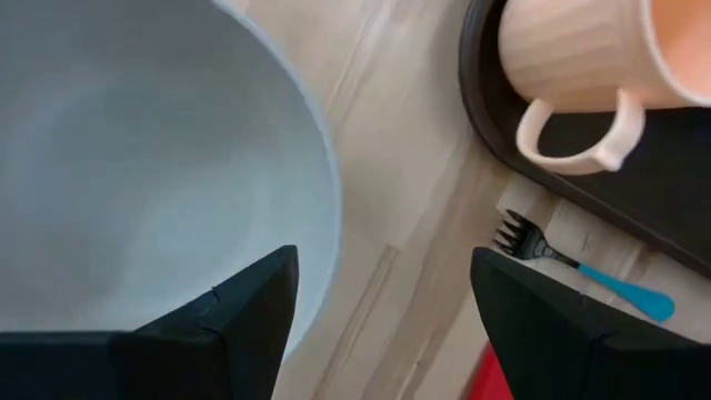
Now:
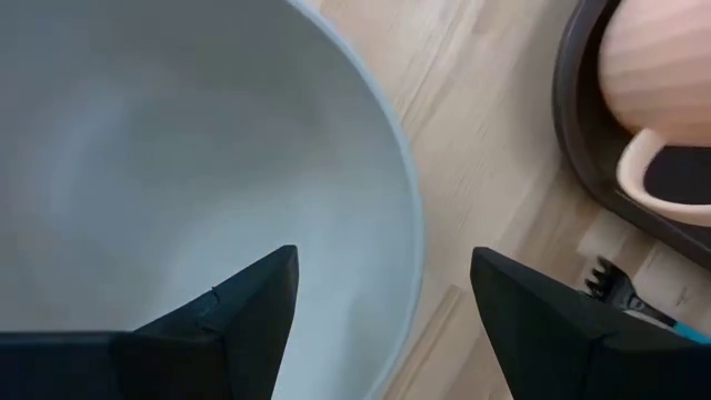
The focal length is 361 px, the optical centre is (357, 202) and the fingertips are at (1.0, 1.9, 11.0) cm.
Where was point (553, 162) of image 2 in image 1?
[467, 133]
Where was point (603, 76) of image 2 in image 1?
[502, 54]
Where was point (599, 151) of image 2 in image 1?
[505, 119]
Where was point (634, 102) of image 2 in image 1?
[527, 76]
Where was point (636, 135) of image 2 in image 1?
[530, 104]
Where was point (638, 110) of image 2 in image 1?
[530, 83]
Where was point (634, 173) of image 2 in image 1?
[530, 139]
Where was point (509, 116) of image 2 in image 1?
[426, 93]
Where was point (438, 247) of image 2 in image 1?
[374, 210]
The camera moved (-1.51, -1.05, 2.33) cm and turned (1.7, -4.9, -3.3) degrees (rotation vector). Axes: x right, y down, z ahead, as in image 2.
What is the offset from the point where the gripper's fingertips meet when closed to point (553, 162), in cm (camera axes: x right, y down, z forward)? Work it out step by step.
Same point in image 1: (467, 133)
Lens distortion: small
With the camera's turn undone = (467, 133) rotated by (-1.7, 4.9, 3.3) degrees = (505, 150)
Shift in x = 505 - 553 = -48 px
Pixels from centre = 505 - 357 = 148 px
Depth = (focal length · move right - pixels from centre · move ahead) / shift = (361 · (-1.51) - 148 · 2.33) / (-48) = (-545.11 - 344.84) / (-48) = -889.95 / (-48) = 18.5 cm
Right of the camera ≈ 10.2 cm
Down from the camera ≈ -2.1 cm
From the fingertips = (right, down, depth) - fingertips = (10.2, -2.1, 18.5) - (1.0, 1.9, 11.0) = (9.2, -4.0, 7.5) cm
Is that point where the fingertips would close? no
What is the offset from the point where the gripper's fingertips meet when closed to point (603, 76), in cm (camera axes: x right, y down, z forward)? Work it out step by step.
Same point in image 1: (502, 54)
Lens distortion: small
With the camera's turn undone = (502, 54) rotated by (-1.7, 4.9, 3.3) degrees = (546, 70)
Shift in x = 546 - 603 = -57 px
Pixels from centre = 546 - 357 = 189 px
Depth = (focal length · move right - pixels from centre · move ahead) / shift = (361 · (-1.51) - 189 · 2.33) / (-57) = (-545.11 - 440.37) / (-57) = -985.48 / (-57) = 17.3 cm
Right of the camera ≈ 12.0 cm
Down from the camera ≈ -6.2 cm
From the fingertips = (right, down, depth) - fingertips = (12.0, -6.2, 17.3) - (1.0, 1.9, 11.0) = (11.0, -8.1, 6.3) cm
Is that point where the fingertips would close? no
